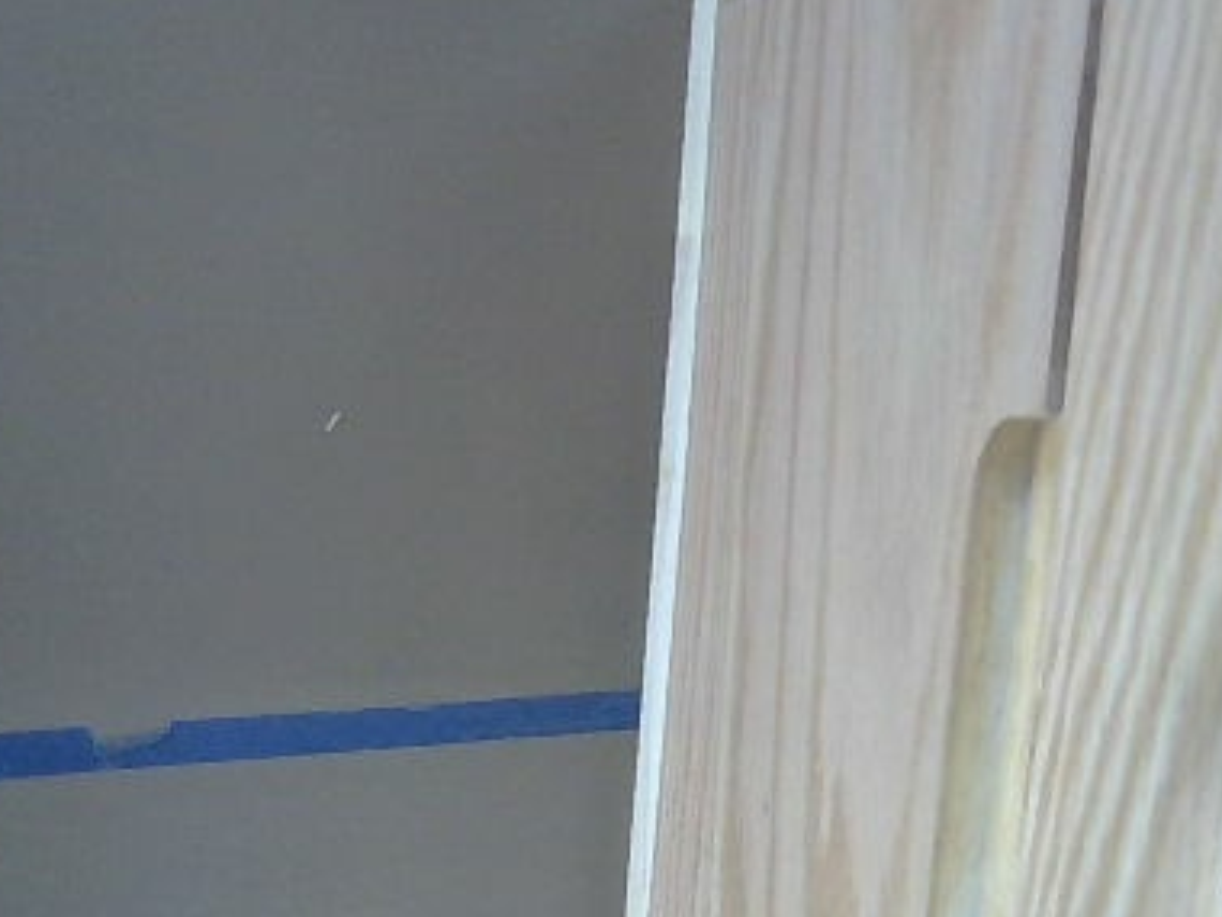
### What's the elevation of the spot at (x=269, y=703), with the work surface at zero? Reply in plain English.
It's 0.0 inches up.

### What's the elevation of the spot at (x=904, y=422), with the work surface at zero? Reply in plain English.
Its height is 4.6 inches.

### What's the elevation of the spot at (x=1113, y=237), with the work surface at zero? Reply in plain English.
It's 6.7 inches up.

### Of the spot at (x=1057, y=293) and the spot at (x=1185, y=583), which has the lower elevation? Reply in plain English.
It's the spot at (x=1057, y=293).

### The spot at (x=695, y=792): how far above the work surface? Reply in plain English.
Its height is 1.5 inches.

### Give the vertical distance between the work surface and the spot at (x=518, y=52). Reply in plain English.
Its height is 0.0 inches.

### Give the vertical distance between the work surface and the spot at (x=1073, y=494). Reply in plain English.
Its height is 6.6 inches.

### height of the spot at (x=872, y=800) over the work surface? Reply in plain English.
Its height is 4.7 inches.

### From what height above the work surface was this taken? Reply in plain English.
The camera is at 13.5 inches.

